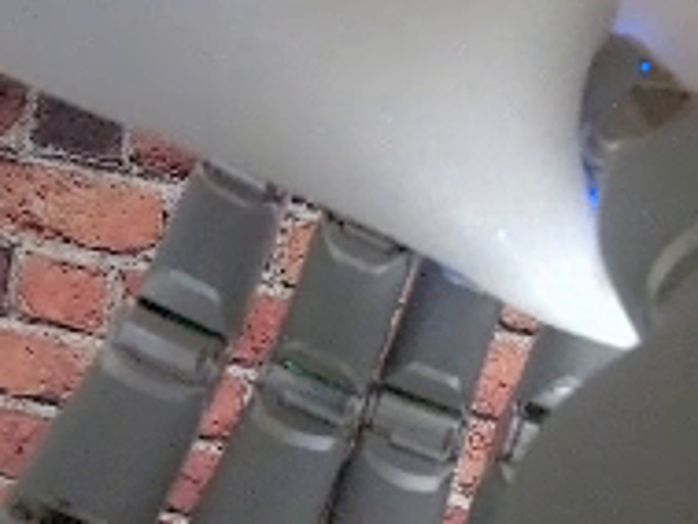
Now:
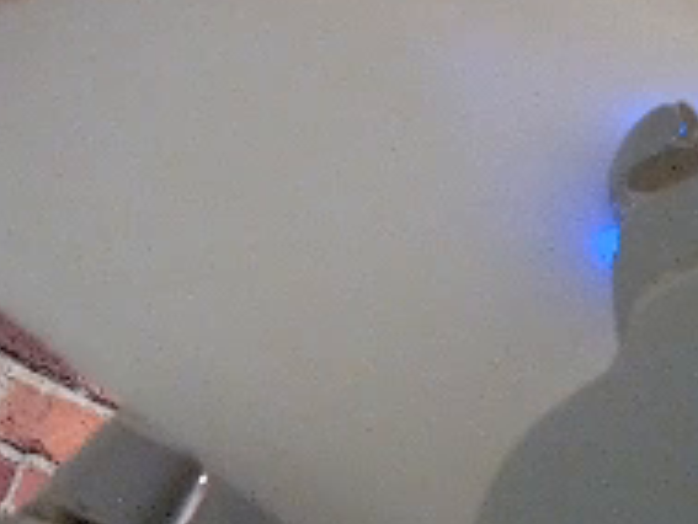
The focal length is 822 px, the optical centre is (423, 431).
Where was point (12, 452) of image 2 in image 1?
out of view
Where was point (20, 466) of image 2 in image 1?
out of view
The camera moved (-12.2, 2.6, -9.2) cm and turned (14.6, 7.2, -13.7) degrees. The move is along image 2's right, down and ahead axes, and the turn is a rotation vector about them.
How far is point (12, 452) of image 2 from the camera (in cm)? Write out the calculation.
Match in image 1: out of view, so can't triangulate
Estimated depth: about 78.2 cm
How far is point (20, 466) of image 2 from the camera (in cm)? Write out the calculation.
Match in image 1: out of view, so can't triangulate
Estimated depth: about 78.1 cm
